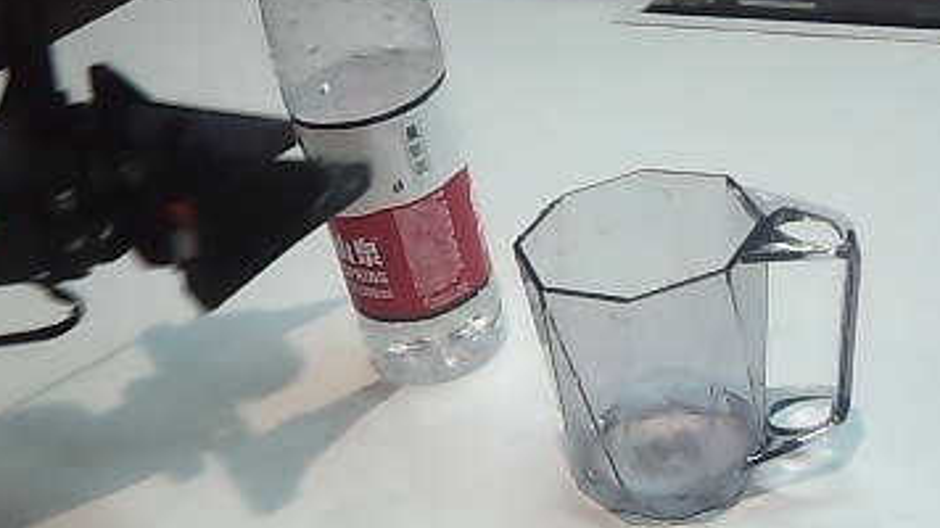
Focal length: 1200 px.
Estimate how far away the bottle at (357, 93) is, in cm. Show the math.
Real size ≈ 6.0 cm
Edges: (290, 112), (442, 70)
Size in the image = √((442 - 290)² + (112 - 70)²) = 158 px
Distance from the camera = focal length × real size / size in the image = 1200 × 6.0 / 158 = 45.6 cm
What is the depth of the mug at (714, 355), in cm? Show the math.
Real size ≈ 11.1 cm
Edges: (666, 172), (747, 481)
Size in the image = √((747 - 666)² + (481 - 172)²) = 319 px
Distance from the camera = focal length × real size / size in the image = 1200 × 11.1 / 319 = 41.8 cm
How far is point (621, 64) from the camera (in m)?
0.744
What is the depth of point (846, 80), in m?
0.661
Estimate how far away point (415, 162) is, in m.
0.461
